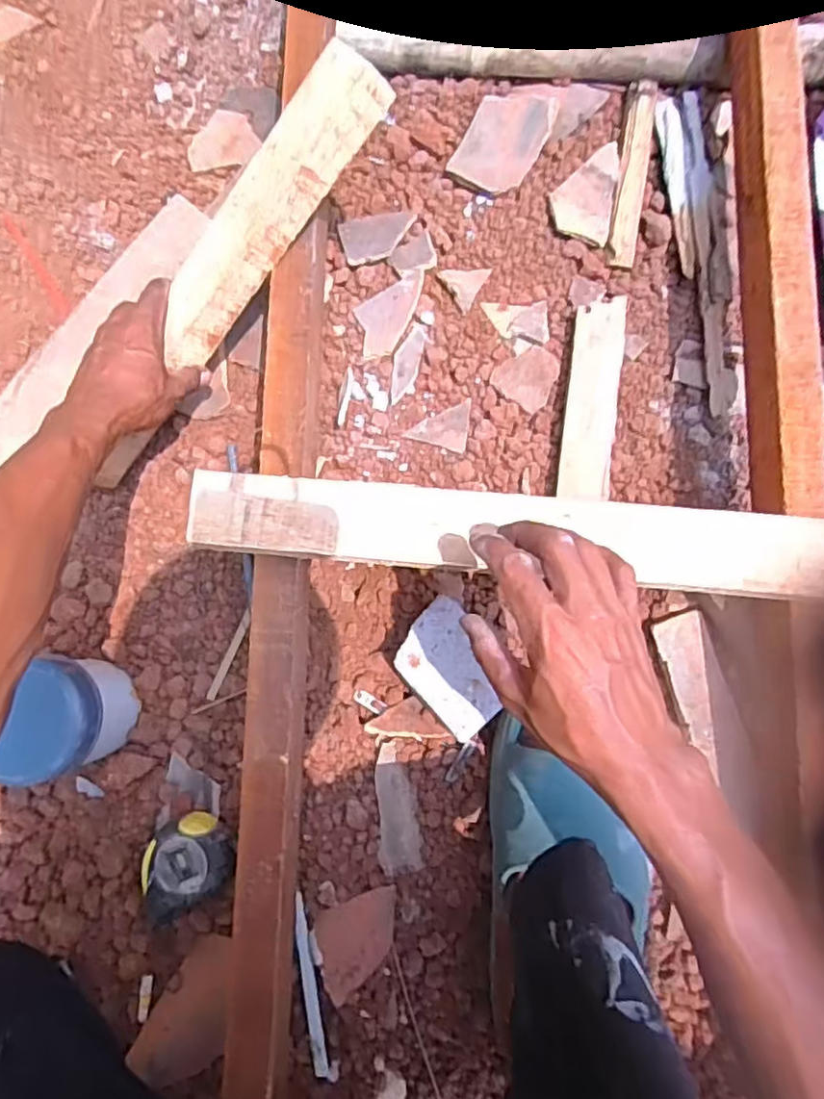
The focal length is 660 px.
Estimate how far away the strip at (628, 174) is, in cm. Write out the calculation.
Edges: (644, 80), (620, 269)
True size ≈ 18.4 cm
Size in the image = sqrt((644 - 620)^2 + (269 - 80)^2) = 191 px
Depth = focal length * true size / size in the image = 660 * 18.4 / 191 = 63.6 cm
